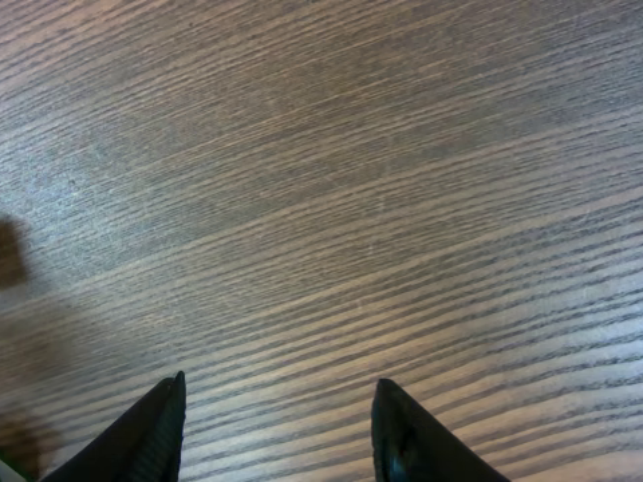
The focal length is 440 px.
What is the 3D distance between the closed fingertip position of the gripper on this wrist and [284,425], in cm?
9.9

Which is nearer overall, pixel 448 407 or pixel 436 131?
pixel 436 131

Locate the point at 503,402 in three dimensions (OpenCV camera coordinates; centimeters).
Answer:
(7.1, 6.4, 17.8)

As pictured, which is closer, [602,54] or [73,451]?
[602,54]

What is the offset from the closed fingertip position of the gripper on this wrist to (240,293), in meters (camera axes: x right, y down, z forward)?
(-0.023, -0.014, 0.076)

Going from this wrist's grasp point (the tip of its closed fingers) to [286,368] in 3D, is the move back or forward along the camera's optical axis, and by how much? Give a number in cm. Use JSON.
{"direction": "forward", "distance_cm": 8.3}

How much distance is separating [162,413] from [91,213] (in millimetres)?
117

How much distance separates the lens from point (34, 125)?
157 millimetres

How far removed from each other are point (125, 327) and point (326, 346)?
8.4 cm

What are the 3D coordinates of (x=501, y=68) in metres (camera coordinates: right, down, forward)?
(0.060, -0.058, 0.152)

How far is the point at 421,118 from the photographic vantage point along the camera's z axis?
0.510 ft

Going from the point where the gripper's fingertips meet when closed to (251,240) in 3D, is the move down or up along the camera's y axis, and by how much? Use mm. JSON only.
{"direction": "up", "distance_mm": 35}

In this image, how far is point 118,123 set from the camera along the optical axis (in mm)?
157

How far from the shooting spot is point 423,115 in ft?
0.509

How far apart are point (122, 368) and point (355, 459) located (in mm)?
107

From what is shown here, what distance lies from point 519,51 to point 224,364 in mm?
158

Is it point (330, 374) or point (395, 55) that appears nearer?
point (395, 55)

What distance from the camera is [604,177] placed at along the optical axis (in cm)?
15.9

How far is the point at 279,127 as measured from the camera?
157 millimetres

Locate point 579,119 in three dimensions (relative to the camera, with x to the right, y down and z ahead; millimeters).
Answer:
(87, -41, 155)

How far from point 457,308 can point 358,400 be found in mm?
55

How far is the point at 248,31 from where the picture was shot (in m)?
0.150

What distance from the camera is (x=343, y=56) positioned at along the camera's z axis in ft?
0.496

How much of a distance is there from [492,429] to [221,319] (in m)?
0.117

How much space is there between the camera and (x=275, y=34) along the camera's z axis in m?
0.150
